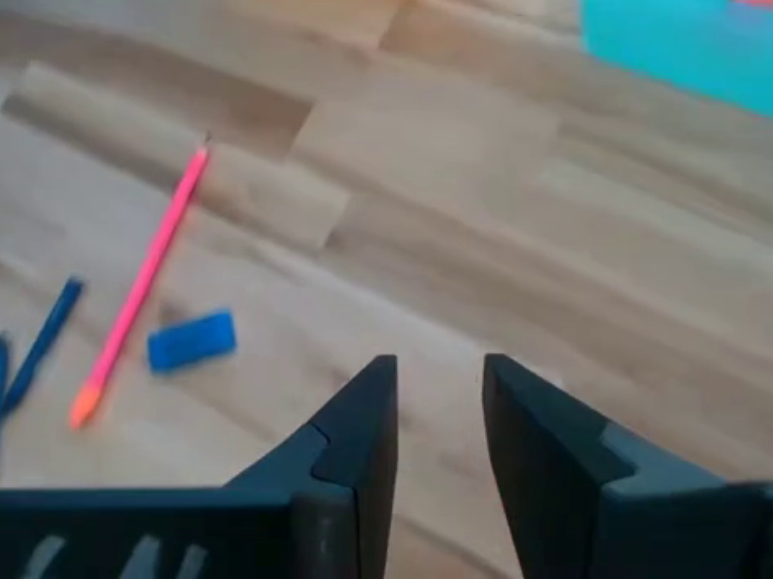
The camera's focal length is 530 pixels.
- To have my jaws aim straight at the pink pencil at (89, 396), which way in my camera view: up or down?
- down
- Estimate the camera's range to the pink pencil. Report lengths in inches.
- 11.8 inches
- Which way, and how far, should the hand shift sideways to be centered on the pink pencil (inches)?
- 7.3 inches left
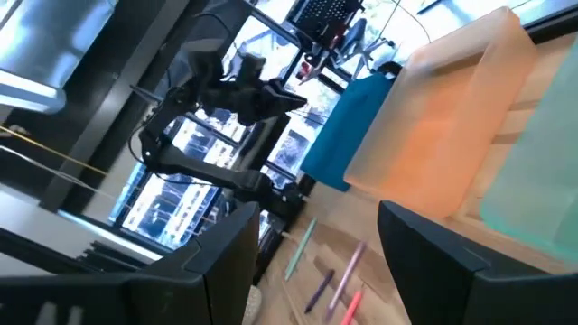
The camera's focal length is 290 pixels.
- To have my jaws aim straight at the long pink pencil at (362, 245), which way in my camera view: up or down?
- down
- Estimate the camera's range to the long pink pencil at (362, 245). Report lengths in inches.
- 17.8 inches
- Which way, and how far, should the hand shift sideways to be centered on the long pink pencil at (362, 245) (inches)?
- 3.7 inches right
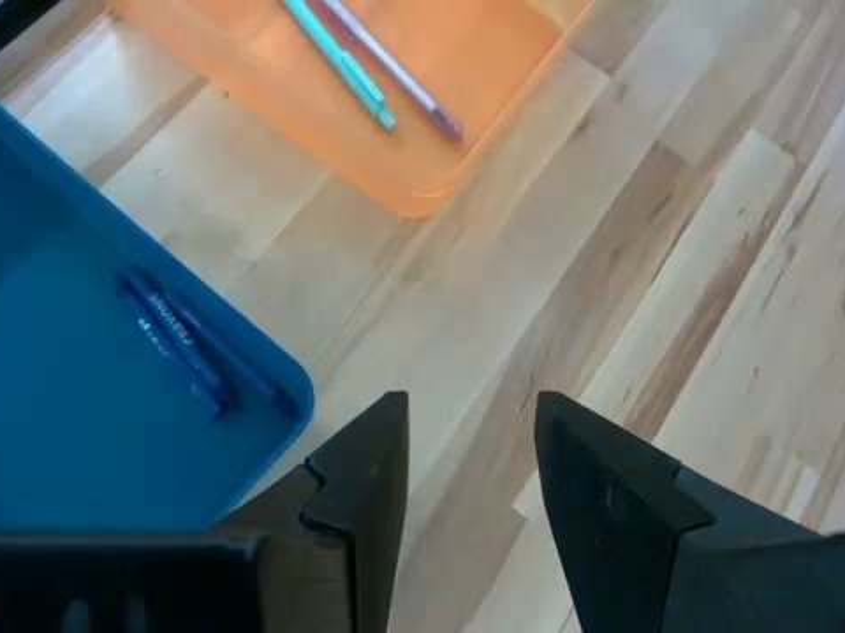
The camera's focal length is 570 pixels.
- To have my jaws aim straight at the purple pen at (368, 43), which way in my camera view: up or down?
- up
- Estimate the camera's range to the blue bin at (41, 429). Report lengths in inches.
- 10.3 inches
- Which way, and how far, should the hand shift sideways to be centered on the blue bin (inches)?
- 7.5 inches left
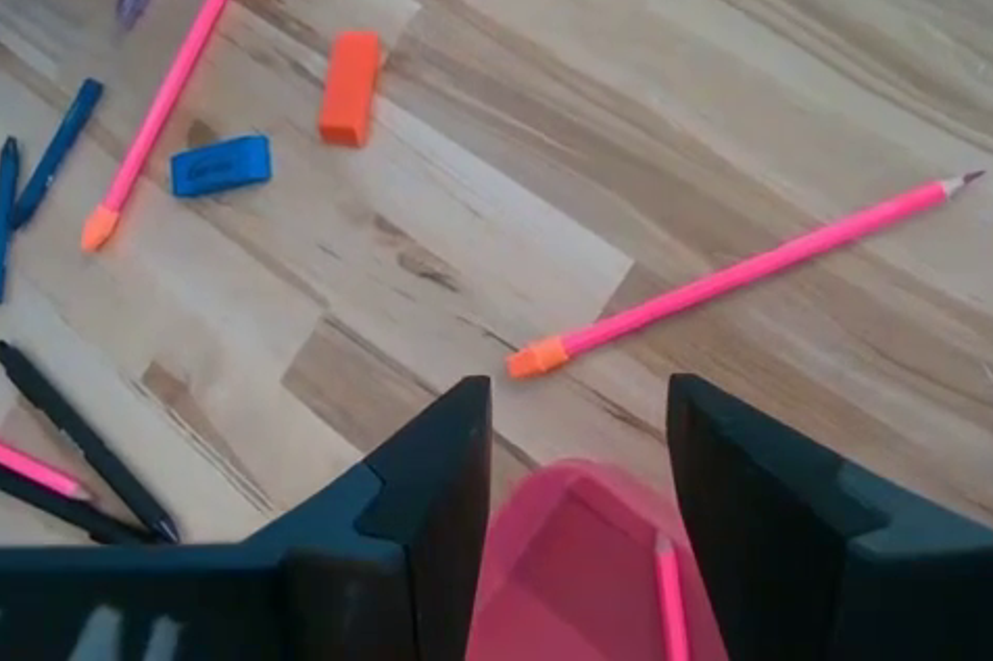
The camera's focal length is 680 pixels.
- To have my jaws aim straight at the red-orange eraser at (355, 55), which way in my camera view: up or down?
- up
- Estimate the camera's range to the red-orange eraser at (355, 55). Report lengths in inches.
- 12.0 inches
- Which way, and how far, should the hand shift sideways to be centered on the red-orange eraser at (355, 55) (inches)?
- 3.5 inches left
